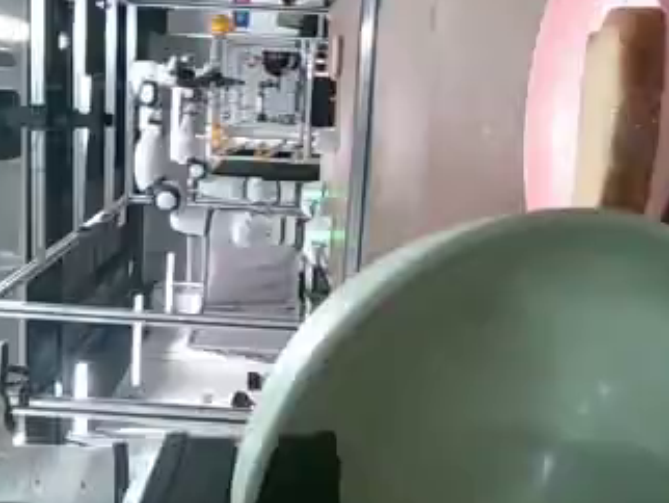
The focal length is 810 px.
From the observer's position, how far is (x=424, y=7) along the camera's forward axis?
1.177 meters

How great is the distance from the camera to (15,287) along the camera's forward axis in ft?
9.591

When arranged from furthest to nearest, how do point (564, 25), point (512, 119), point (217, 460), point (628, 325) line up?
1. point (512, 119)
2. point (564, 25)
3. point (628, 325)
4. point (217, 460)

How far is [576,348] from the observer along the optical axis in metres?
0.176

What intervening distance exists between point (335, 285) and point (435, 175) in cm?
196.8

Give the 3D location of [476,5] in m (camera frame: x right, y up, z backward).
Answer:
(0.148, 0.259, -0.840)

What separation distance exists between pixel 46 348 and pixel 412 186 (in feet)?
19.065

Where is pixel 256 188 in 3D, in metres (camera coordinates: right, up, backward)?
(-0.458, 0.373, -4.672)

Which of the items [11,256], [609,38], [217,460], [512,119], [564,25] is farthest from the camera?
[11,256]

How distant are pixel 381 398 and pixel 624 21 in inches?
9.21

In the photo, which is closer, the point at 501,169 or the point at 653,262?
the point at 653,262

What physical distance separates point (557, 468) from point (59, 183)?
5098 millimetres

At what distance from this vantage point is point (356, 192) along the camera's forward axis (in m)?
2.602

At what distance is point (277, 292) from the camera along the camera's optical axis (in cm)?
676.0

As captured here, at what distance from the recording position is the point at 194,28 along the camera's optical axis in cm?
594.6

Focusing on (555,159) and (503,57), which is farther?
(503,57)

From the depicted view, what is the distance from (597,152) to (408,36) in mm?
1042

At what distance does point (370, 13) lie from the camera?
93.23 inches

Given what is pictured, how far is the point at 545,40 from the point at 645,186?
0.218 meters

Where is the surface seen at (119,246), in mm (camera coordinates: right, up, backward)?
(-1743, 46, -6439)

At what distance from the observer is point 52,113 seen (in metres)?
1.106

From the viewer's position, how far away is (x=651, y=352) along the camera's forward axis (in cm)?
17.0

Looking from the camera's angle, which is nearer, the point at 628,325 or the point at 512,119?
the point at 628,325
